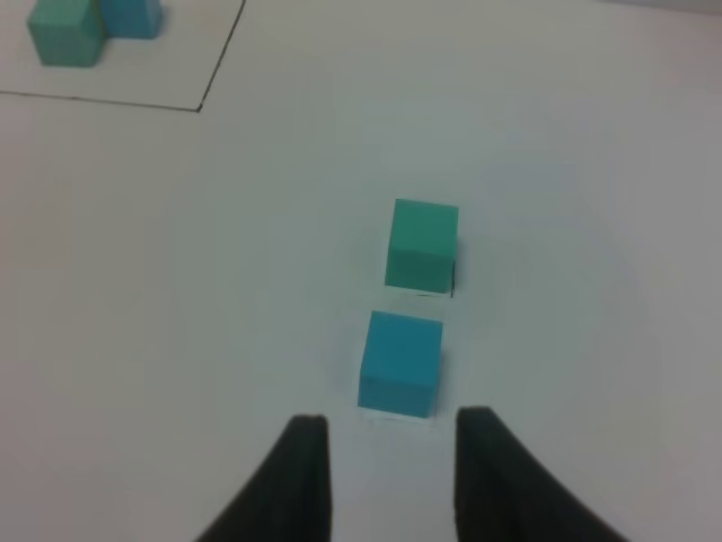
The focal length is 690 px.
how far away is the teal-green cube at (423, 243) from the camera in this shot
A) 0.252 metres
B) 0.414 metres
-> B)
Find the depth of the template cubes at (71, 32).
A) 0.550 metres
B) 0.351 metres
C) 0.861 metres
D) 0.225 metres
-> A)
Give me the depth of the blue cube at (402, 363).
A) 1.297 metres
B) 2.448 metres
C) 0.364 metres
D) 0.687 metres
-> C)
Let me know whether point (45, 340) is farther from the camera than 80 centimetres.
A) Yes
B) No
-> B)
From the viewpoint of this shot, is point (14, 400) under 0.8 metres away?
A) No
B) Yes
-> B)
